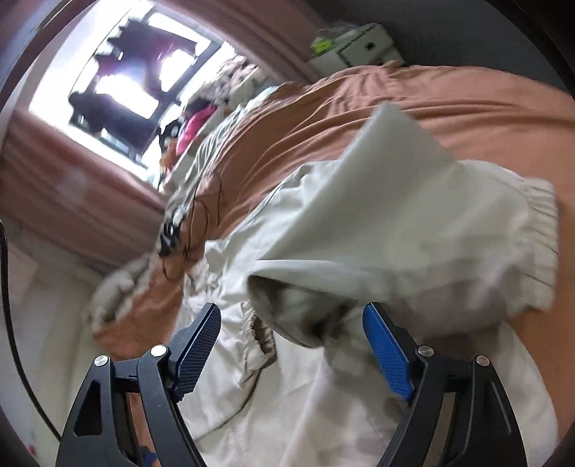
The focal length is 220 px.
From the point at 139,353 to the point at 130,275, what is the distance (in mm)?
536

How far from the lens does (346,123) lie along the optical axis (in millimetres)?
387

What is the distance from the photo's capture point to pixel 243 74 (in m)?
1.29

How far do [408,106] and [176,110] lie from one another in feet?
7.81

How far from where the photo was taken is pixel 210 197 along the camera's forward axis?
0.66 meters

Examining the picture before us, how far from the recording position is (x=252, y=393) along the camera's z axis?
0.848ft

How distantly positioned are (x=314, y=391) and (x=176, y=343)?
0.16 meters

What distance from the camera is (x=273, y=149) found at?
547 mm

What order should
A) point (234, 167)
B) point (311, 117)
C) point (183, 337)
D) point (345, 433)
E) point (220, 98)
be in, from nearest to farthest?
1. point (183, 337)
2. point (345, 433)
3. point (311, 117)
4. point (234, 167)
5. point (220, 98)

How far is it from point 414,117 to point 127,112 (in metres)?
2.08

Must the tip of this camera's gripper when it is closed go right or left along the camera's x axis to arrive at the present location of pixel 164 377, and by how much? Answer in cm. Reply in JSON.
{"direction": "left", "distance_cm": 4.5}

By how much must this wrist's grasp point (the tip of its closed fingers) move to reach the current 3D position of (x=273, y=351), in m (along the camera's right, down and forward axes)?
(-0.022, 0.100, 0.143)

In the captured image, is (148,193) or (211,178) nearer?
(211,178)

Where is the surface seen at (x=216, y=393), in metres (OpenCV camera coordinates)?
(-0.126, 0.253, 0.314)

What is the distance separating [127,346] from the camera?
78.3cm

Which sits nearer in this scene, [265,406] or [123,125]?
[265,406]

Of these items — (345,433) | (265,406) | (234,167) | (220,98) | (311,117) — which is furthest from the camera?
(220,98)

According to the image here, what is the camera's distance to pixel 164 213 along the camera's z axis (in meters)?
1.42

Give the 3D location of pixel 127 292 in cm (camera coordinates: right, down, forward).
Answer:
(-91.6, 25.1, 100.5)

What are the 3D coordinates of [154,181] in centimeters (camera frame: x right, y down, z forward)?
(-126.5, -63.0, 176.7)

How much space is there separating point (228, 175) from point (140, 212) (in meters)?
1.12

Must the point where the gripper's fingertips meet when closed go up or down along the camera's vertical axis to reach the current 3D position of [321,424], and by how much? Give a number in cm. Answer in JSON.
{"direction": "down", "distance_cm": 12.9}

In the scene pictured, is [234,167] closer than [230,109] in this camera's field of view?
Yes

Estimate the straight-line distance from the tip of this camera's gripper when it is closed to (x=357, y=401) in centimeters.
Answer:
11.8

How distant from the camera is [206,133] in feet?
4.32

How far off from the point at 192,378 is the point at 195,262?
0.64 metres

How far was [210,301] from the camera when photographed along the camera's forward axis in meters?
0.48
